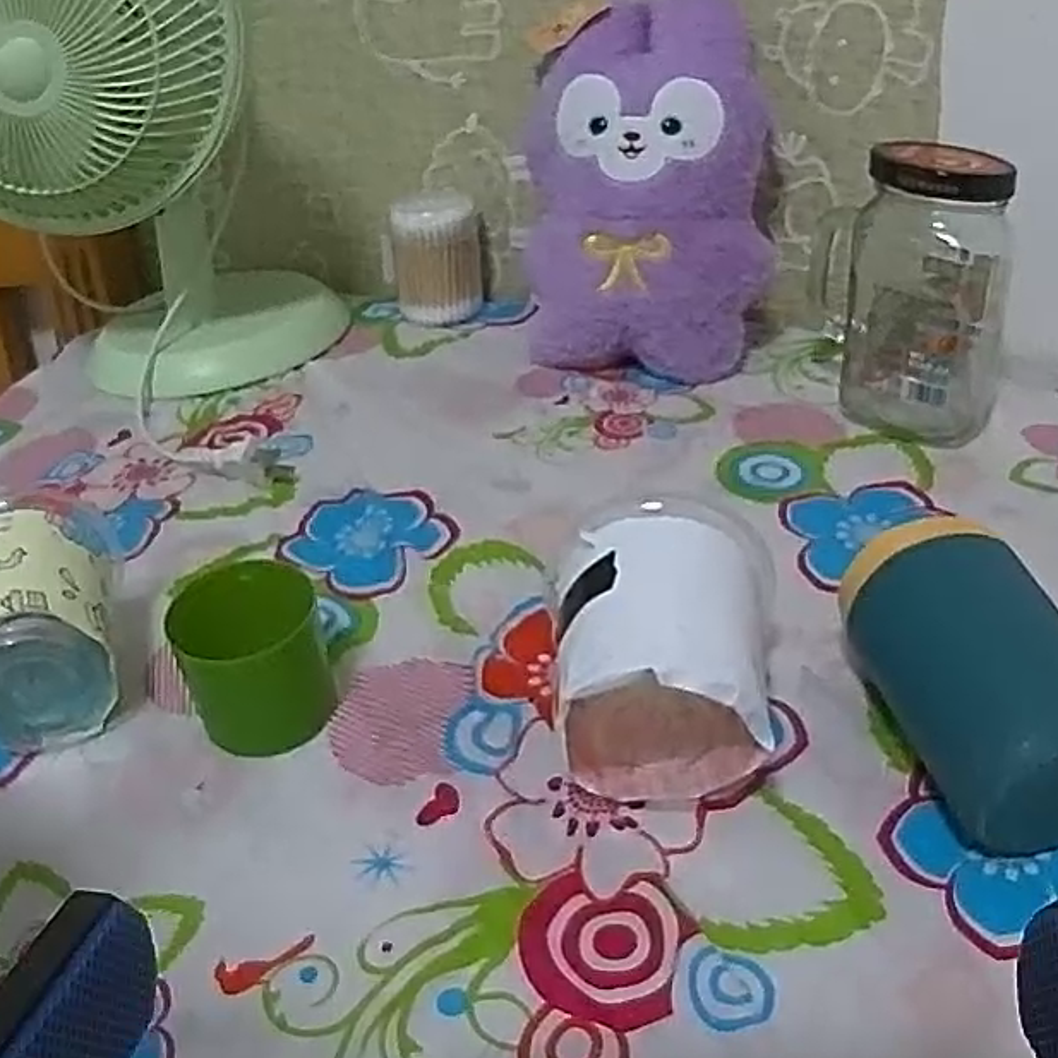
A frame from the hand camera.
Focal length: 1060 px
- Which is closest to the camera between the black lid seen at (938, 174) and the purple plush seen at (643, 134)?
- the black lid
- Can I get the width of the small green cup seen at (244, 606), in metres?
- 0.047m
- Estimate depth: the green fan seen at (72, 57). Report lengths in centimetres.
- 43.0cm
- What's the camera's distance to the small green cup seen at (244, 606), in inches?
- 14.1in
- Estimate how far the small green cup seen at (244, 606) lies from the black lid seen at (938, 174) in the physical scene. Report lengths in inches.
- 13.8in
